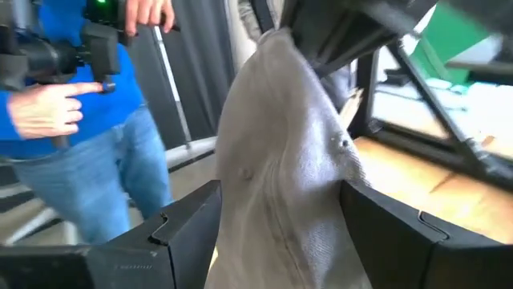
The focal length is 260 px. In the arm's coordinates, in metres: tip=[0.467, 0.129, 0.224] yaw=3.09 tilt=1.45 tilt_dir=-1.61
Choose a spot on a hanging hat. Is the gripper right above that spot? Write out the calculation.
Hanging hat: pixel (280, 160)
Where the gripper would land: (286, 189)
Offset right in the image ≈ -0.002 m
Offset up in the image ≈ 0.012 m
Image right, in the arm's axes = (cos(yaw), sin(yaw)) = (cos(3.09), sin(3.09)) = (-0.999, 0.052)
Image up, in the arm's axes = (-sin(yaw), cos(yaw)) = (-0.052, -0.999)
Move = offset right · image right + offset up · image up = -0.002 · (-0.999, 0.052) + 0.012 · (-0.052, -0.999) = (0.001, -0.012) m
Target = tip + move = (0.467, 0.129) + (0.001, -0.012) = (0.468, 0.117) m
Length of the move = √(0.001² + (-0.012)²) = 0.012 m
Lined up (within 0.02 m)? 0.012 < 0.02, so yes
